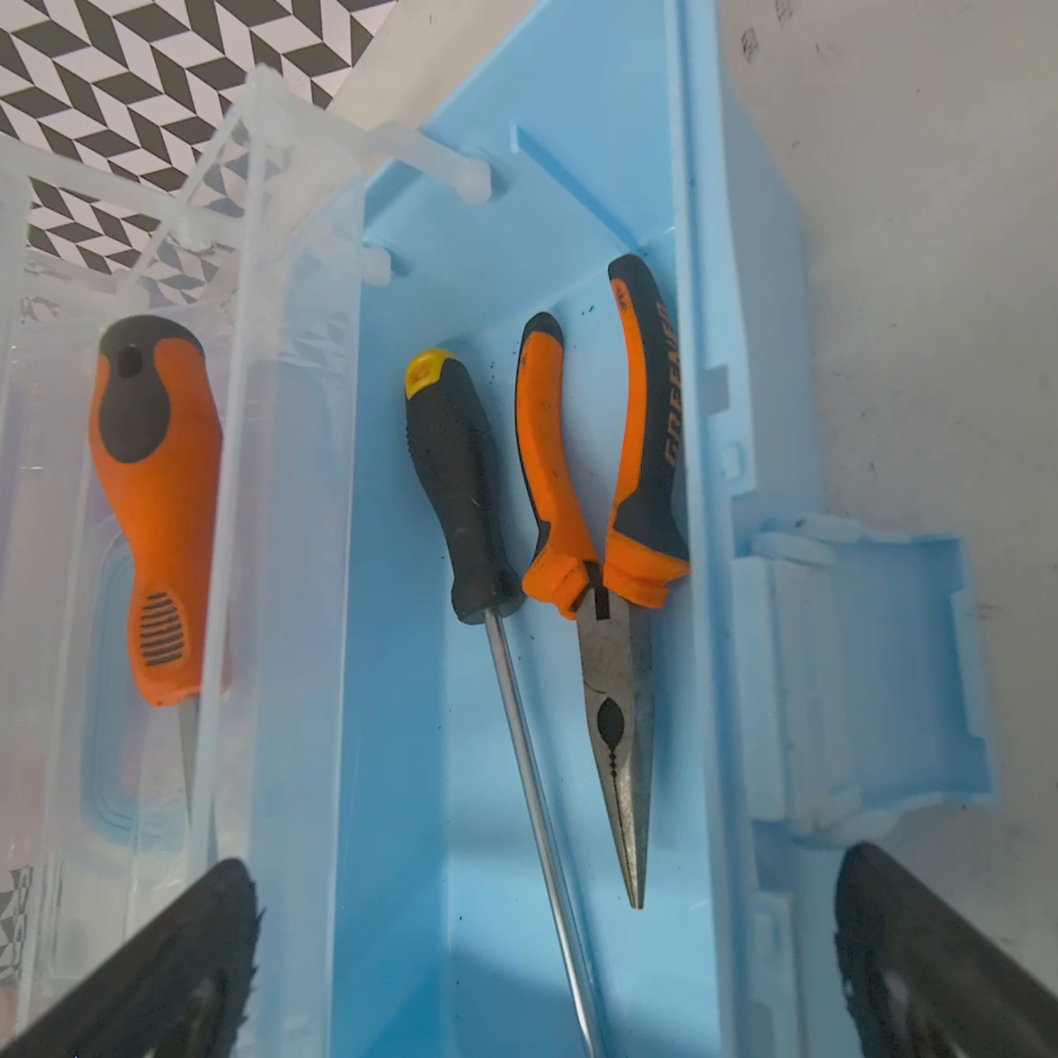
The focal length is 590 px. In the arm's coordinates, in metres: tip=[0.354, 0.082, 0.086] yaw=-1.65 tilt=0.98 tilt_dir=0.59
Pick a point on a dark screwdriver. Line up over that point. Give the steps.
Dark screwdriver: at (449, 435)
Spot straight below the gripper: (710, 816)
Gap right in the picture ~ -0.071 m
Gap up in the picture ~ 0.110 m
Picture right, in the arm's axes = (cos(yaw), sin(yaw)) = (cos(-1.65), sin(-1.65)) = (-0.079, -0.997)
Picture up, in the arm's axes = (-sin(yaw), cos(yaw)) = (0.997, -0.079)
Move = gap right * picture right + gap up * picture up = -0.071 * (-0.079, -0.997) + 0.110 * (0.997, -0.079) = (0.115, 0.062) m
Goal = tip + move = (0.354, 0.082) + (0.115, 0.062) = (0.469, 0.144) m
Length of the move = sqrt(0.115**2 + 0.062**2) = 0.131 m
Lined up before the move (within 0.02 m)? 0.131 >= 0.02, so no
